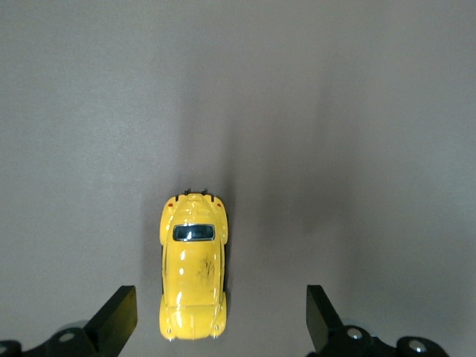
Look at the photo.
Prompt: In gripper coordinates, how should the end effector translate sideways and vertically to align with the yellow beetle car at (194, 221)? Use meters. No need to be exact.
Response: The gripper should go 0.02 meters left and 0.04 meters up.

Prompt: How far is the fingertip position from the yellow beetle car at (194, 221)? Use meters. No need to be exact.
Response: About 0.04 meters straight-line.

